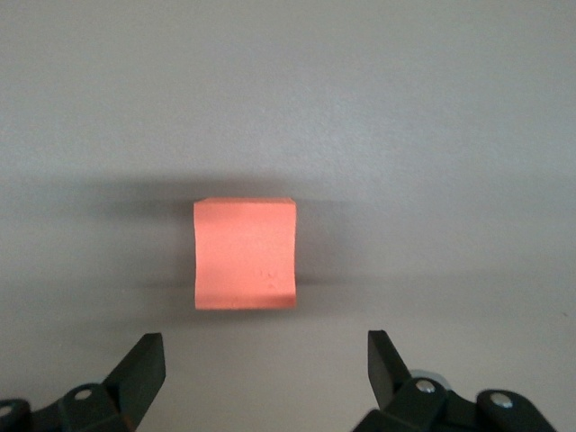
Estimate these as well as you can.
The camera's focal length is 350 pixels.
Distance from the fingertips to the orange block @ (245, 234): 7.2 cm.
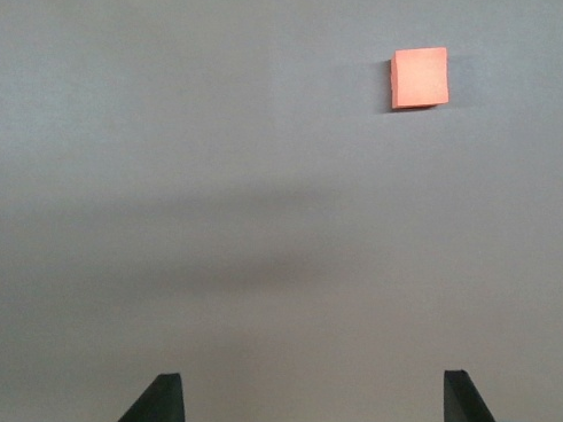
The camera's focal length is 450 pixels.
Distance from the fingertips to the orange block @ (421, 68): 45.0 cm.
